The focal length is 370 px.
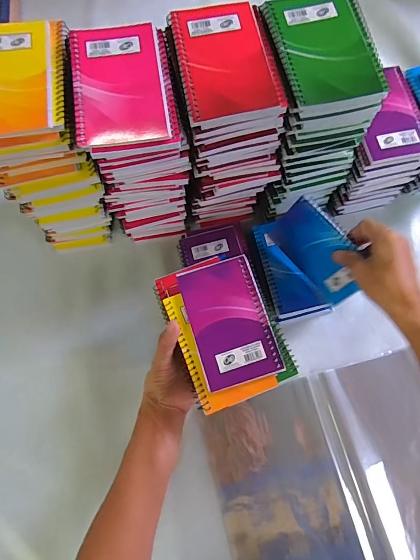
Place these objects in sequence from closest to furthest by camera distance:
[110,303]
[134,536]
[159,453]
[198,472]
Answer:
[134,536], [159,453], [198,472], [110,303]

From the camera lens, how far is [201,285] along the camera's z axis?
40.4 centimetres

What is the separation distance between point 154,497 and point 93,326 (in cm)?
24.9

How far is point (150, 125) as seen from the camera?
12.93 inches

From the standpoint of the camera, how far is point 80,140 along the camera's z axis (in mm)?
320

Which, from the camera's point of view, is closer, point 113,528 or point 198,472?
point 113,528

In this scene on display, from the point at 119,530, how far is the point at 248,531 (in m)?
0.197

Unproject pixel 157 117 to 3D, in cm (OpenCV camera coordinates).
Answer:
(-4.7, -14.7, 33.0)

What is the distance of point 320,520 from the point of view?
17.83 inches

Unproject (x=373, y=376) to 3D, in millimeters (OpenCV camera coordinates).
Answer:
(220, 129, 491)

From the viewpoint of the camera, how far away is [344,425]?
48.3 centimetres

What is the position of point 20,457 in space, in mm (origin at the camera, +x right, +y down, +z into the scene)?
(-245, 230, 475)

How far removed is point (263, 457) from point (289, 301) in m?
0.207

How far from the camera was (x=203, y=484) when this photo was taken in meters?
0.469

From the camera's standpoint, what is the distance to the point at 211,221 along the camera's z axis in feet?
1.849

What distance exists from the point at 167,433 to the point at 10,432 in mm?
236

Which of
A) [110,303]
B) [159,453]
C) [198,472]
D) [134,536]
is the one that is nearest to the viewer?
[134,536]

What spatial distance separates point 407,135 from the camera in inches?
17.67

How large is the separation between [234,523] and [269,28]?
0.561 meters

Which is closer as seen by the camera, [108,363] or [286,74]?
[286,74]

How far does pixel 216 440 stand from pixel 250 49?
0.452m

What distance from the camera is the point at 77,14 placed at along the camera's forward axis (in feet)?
2.266

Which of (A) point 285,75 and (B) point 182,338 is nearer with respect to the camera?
(A) point 285,75
